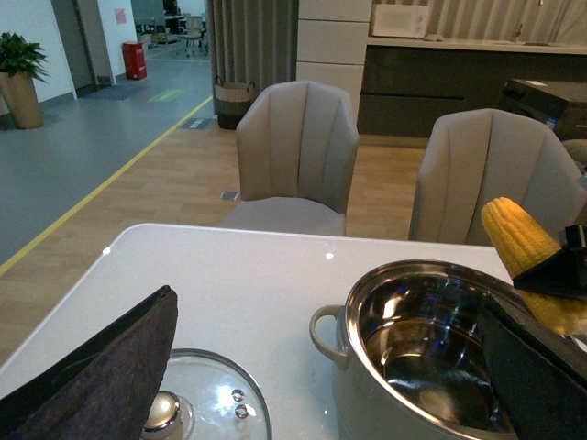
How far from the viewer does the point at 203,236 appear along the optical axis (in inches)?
31.12

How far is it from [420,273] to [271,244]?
36.8 centimetres

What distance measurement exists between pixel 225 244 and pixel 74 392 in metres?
0.714

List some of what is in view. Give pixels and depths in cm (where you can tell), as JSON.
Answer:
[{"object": "open pot", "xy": [403, 273], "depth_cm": 46.9}, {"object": "corn", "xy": [523, 242], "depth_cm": 32.1}, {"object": "glass lid", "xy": [206, 395]}, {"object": "white bench", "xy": [238, 275], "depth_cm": 68.3}]

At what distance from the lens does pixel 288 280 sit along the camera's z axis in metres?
0.678

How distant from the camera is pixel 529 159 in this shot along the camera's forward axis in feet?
3.611

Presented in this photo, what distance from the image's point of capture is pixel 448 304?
0.470 metres

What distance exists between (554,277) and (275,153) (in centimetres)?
133.0

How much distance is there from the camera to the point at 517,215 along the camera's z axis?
34.2 centimetres

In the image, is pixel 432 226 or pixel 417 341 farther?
pixel 432 226

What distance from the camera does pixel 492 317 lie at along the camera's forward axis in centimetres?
9.3

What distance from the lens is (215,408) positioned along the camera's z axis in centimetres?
44.3

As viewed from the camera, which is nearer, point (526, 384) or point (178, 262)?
point (526, 384)

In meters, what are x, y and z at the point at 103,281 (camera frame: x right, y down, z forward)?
(-0.341, 0.101, 0.653)

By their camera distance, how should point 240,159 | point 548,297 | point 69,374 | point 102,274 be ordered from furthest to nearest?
point 240,159
point 102,274
point 548,297
point 69,374

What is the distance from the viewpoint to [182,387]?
0.469 m

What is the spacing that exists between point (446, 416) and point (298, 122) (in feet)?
4.174

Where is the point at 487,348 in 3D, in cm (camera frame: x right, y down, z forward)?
(5.1, 3.2, 9.4)
